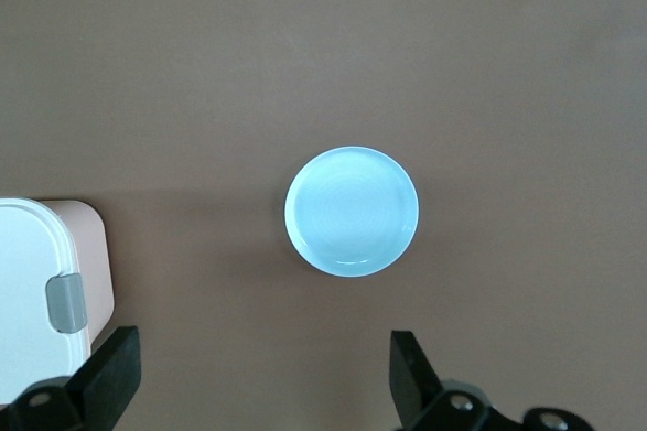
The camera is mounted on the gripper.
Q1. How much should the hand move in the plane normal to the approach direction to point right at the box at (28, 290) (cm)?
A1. 28.2 cm to the left; 9.1 cm down.

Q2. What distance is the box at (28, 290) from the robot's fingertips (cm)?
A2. 41.8 cm.

